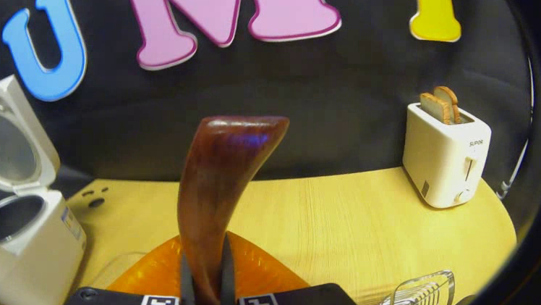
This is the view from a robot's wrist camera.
- Distance of the spot at pixel (40, 165) from the lens?
A. 10.0 inches
B. 5.5 inches
- A
- Is the camera closer to the spot at pixel (5, 85) than to the spot at pixel (95, 211)?
A. Yes
B. No
- A
- Give me the depth of the spot at pixel (259, 52).
A. 28.5 inches
B. 57.9 inches
C. 14.0 inches
D. 6.9 inches
- C
- Let me know the depth of the spot at pixel (82, 31).
A. 3.3 inches
B. 10.8 inches
C. 6.0 inches
D. 1.9 inches
- B
- Estimate depth: the spot at pixel (269, 207).
A. 18.5 inches
B. 36.8 inches
- A
